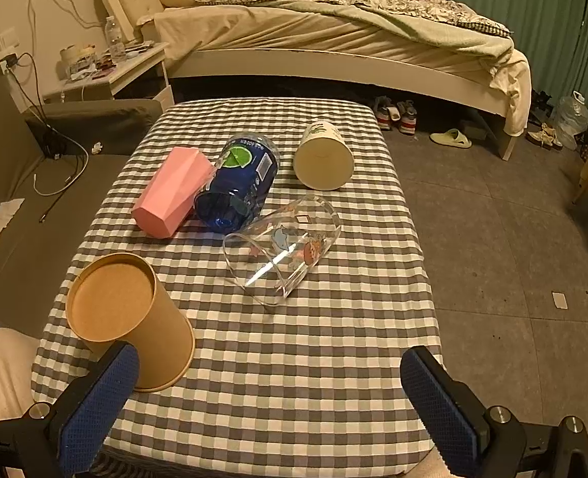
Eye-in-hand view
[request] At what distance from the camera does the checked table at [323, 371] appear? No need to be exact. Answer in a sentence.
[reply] I'd say 24 centimetres.
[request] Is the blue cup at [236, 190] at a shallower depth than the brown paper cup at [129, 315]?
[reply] no
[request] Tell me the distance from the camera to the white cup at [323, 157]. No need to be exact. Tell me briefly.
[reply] 36 centimetres from the camera.
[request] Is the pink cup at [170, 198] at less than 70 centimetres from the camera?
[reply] yes
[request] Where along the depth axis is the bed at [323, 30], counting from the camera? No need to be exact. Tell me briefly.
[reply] Depth: 117 centimetres.
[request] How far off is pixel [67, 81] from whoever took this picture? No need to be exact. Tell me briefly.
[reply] Depth: 91 centimetres.
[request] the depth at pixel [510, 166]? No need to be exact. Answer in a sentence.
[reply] The depth is 141 centimetres.
